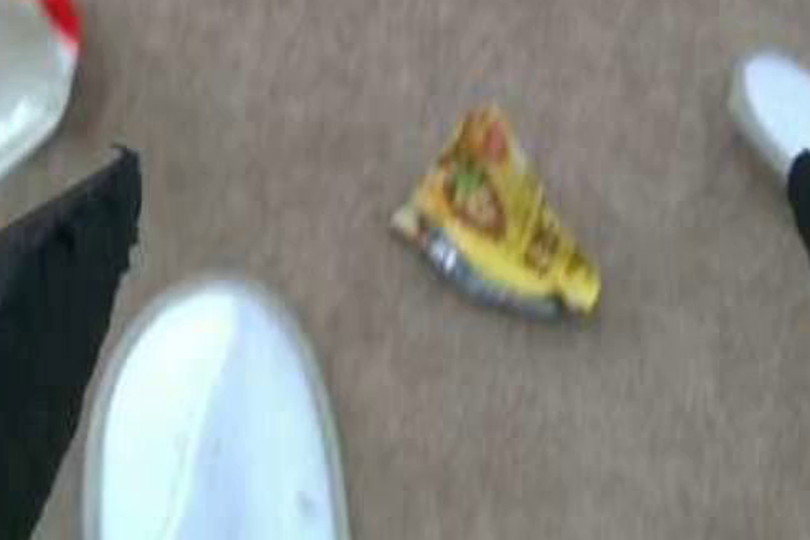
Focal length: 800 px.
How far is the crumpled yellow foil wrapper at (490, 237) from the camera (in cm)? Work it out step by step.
Physical span ≈ 6.5 cm
Edge pixels: (437, 270), (549, 202)
Apparent span = √((549 - 437)² + (270 - 202)²) = 131 px
Depth = focal length · physical span / apparent span = 800 · 6.5 / 131 = 39.7 cm
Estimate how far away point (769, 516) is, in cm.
37.3
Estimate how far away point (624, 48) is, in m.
0.524
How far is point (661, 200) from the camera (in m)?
0.463
